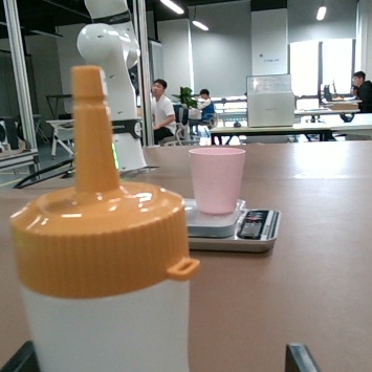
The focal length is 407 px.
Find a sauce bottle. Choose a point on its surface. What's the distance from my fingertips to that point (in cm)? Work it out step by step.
Where the fingertips would meet: pixel (170, 351), depth ≈ 16.4 cm
Sauce bottle: pixel (110, 339), depth ≈ 11.8 cm
Forward = object depth - fingertip depth = 11.8 - 16.4 = -4.6 cm
Right of the fingertips ≈ -1.4 cm
Down from the fingertips ≈ -2.0 cm
Total distance = sqrt(forward^2 + right^2 + down^2) = sqrt((-4.6)^2 + (-1.4)^2 + (-2.0)^2) = 5.2 cm
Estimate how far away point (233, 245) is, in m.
0.510
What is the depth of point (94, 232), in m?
0.111
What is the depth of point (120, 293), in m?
0.115
